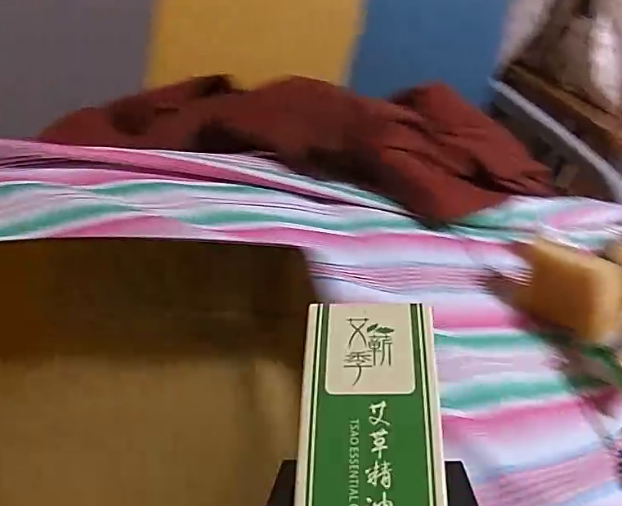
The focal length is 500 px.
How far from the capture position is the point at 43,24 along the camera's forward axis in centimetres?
72.5

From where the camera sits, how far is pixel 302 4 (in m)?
0.862

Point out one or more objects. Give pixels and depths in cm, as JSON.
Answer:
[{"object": "green essential-oil box", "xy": [370, 450], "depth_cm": 9.3}, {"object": "yellow box", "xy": [55, 425], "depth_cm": 21.0}]

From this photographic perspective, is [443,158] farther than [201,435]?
Yes

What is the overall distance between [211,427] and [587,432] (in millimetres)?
231

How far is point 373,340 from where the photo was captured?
11.1 centimetres

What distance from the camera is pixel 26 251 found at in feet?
0.783

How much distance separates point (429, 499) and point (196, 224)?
300 mm

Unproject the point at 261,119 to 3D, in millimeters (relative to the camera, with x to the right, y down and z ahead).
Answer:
(-47, -124, 452)

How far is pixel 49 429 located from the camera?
208mm

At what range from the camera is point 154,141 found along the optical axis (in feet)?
1.653

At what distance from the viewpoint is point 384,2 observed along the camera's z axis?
90.6cm

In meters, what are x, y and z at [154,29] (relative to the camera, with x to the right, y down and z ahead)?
(-0.281, -0.403, 0.801)

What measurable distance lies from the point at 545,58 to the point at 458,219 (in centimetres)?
116.9

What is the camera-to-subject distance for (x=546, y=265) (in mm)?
336

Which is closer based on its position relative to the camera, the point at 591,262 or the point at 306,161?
the point at 591,262

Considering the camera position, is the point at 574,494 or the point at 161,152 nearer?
the point at 574,494

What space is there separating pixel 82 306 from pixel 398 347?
217 millimetres
